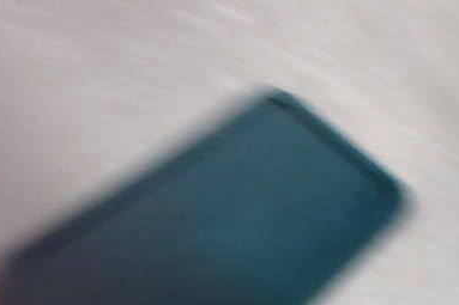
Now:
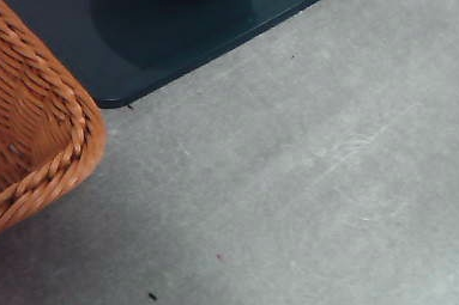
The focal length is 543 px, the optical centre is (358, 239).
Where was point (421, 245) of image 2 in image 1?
out of view
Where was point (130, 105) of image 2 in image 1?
out of view
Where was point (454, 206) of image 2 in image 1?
out of view
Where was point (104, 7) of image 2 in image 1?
out of view
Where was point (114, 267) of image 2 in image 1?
out of view
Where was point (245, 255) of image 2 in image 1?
out of view
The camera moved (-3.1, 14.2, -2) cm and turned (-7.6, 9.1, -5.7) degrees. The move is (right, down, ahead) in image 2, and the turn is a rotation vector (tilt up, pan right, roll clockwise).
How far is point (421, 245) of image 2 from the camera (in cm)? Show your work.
Same point in image 1: out of view, so can't triangulate
Estimated depth: about 38.0 cm
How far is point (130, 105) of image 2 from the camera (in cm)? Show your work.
Same point in image 1: out of view, so can't triangulate
Estimated depth: about 34.2 cm
